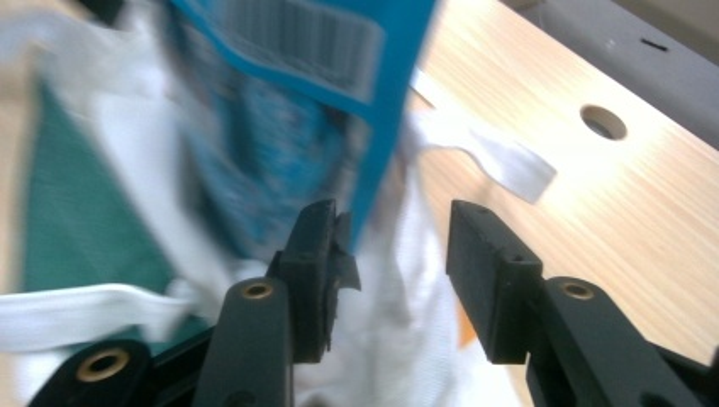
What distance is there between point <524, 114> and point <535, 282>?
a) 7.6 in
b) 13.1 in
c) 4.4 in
b
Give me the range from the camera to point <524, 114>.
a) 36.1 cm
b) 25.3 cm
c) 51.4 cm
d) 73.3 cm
a
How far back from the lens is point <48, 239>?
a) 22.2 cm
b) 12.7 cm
a
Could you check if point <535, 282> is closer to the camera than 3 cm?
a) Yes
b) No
b
